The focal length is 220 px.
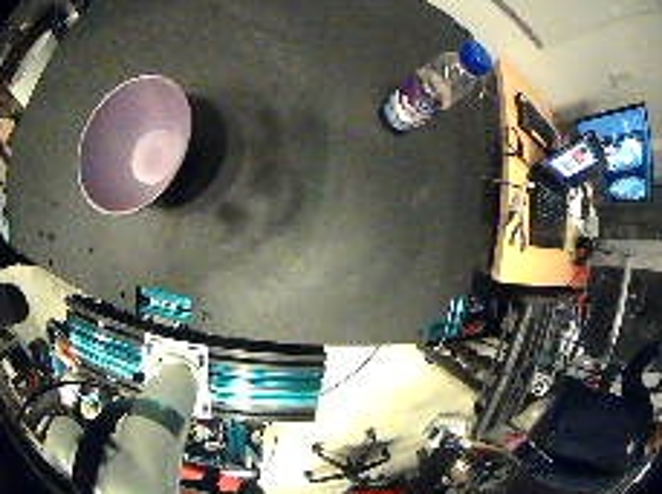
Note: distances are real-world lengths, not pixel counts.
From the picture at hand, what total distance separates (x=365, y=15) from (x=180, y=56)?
390mm

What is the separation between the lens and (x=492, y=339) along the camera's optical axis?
1.159 m

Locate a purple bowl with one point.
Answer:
(137,143)

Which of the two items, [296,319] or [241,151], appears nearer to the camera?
[241,151]

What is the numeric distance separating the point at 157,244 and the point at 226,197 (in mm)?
123

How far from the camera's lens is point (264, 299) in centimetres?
30.9

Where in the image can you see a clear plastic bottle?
[437, 88]

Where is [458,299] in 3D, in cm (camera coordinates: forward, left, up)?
(41.0, -25.9, -11.4)

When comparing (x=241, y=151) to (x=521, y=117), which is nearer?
(x=241, y=151)

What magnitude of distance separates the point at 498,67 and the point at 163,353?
1.206 meters

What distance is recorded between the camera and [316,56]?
0.296 m

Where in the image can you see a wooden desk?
(542, 267)

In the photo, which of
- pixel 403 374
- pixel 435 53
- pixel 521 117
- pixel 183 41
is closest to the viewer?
pixel 183 41

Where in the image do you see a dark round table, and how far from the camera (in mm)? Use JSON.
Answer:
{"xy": [302, 200], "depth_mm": 312}

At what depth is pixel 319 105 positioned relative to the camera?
306mm

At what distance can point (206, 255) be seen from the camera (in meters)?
0.283

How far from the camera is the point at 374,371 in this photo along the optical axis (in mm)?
1111

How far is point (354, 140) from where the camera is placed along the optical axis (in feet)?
1.066

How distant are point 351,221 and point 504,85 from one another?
70.1 centimetres

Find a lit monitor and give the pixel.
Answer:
(620, 151)

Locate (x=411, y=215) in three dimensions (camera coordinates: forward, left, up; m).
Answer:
(0.361, -0.140, 0.053)

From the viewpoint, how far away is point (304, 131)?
0.998ft
